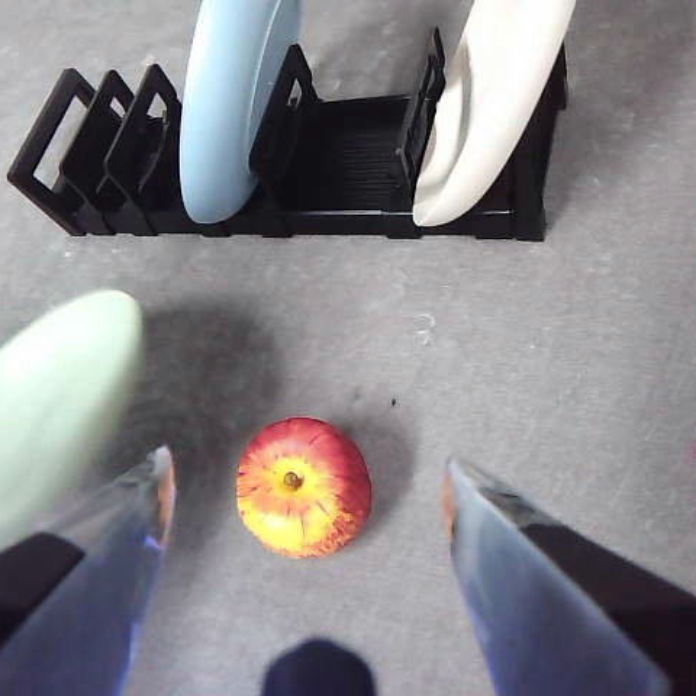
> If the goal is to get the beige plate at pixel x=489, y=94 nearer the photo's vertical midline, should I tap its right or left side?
right
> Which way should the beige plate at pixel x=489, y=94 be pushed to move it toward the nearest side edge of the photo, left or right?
right
